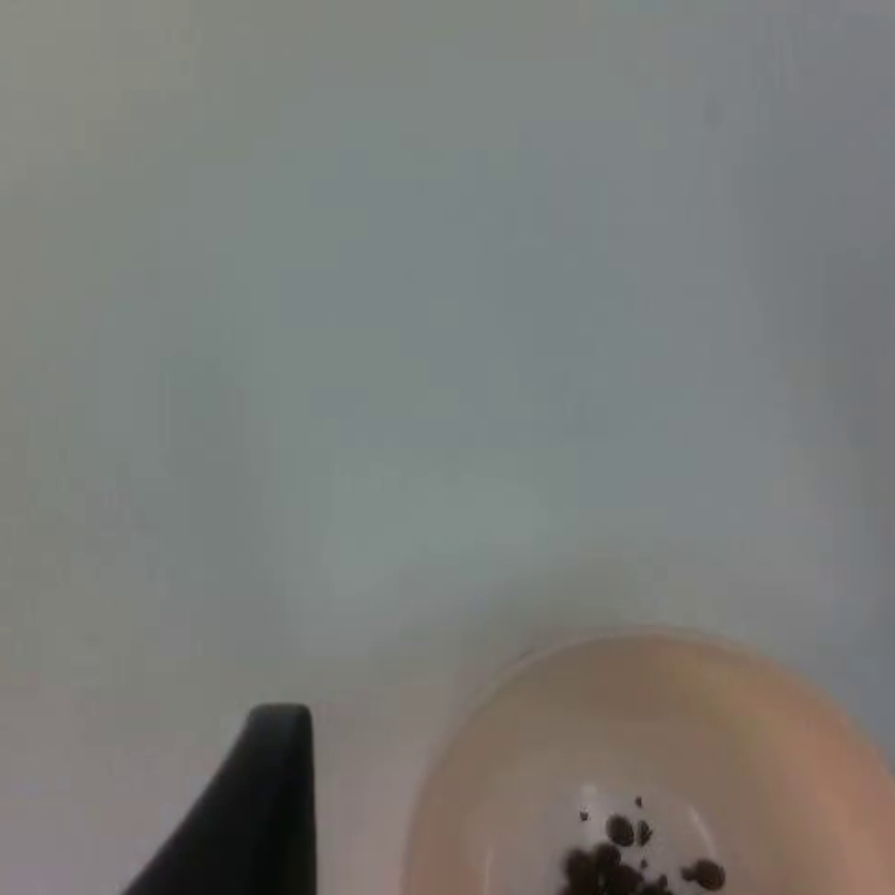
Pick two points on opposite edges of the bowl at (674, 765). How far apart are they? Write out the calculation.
Actual size ≈ 13.2 cm
Edge pixels: (437, 764), (884, 764)
Size in the image = 884 - 437 = 447 px
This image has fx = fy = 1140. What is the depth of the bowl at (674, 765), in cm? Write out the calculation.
Depth = focal length · actual size / size in the image = 1140 · 13.2 / 447 = 33.7 cm
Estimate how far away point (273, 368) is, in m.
0.412
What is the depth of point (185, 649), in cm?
37.9
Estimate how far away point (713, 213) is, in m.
0.447
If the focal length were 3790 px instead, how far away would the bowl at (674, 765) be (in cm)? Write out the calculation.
Depth = focal length · actual size / size in the image = 3790 · 13.2 / 447 = 111.9 cm
